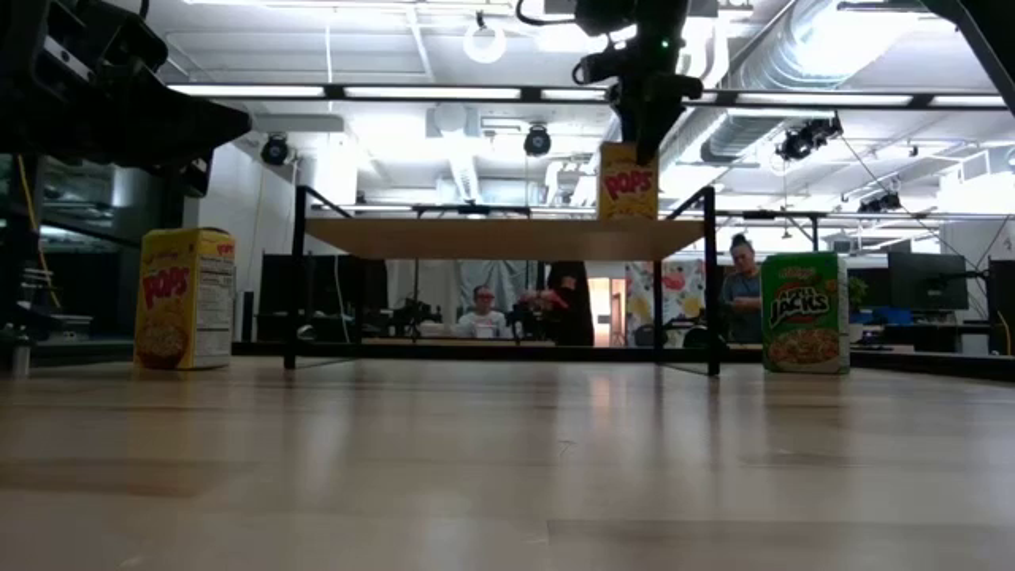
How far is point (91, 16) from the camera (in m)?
0.366
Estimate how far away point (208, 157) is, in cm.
46.4
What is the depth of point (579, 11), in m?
0.643
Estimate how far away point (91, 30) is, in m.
0.364
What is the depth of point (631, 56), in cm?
59.4
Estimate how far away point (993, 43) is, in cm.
41.7
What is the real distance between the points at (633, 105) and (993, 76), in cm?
31.2
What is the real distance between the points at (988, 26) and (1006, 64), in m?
0.036
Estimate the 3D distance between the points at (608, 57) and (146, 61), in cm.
43.6
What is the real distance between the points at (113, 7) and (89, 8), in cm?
1.6
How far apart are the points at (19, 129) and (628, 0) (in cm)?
58.8
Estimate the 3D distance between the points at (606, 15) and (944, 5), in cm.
32.5
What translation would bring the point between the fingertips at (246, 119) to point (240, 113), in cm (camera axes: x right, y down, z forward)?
-0.2, -0.3, -0.4
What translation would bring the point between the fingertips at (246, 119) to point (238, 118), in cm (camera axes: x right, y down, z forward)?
-0.3, 0.1, -0.5
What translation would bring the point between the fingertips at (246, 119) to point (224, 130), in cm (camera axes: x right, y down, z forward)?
-1.4, 0.9, -0.4
